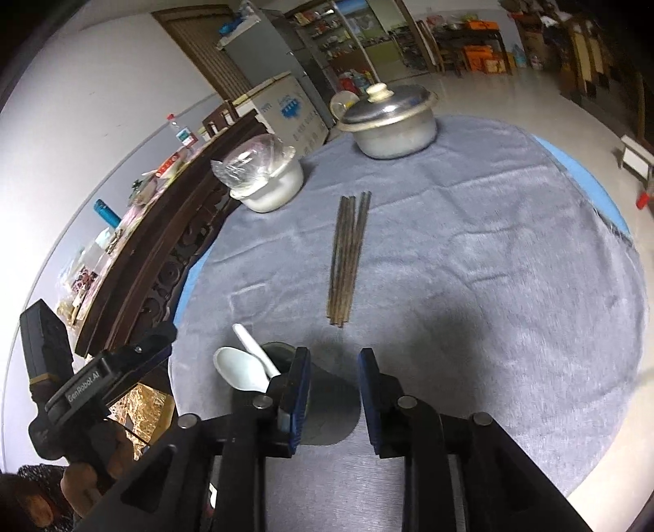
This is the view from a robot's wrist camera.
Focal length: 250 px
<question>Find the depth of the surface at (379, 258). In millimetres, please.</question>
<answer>Roughly 322mm</answer>
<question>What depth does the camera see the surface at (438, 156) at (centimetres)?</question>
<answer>Roughly 38.9cm</answer>
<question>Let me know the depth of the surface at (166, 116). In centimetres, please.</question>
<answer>Roughly 127.9cm</answer>
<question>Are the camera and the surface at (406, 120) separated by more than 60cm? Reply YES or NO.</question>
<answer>NO</answer>
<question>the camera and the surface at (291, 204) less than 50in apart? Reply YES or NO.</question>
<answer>YES</answer>
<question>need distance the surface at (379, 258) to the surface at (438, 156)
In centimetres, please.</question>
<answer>Roughly 25.6cm</answer>
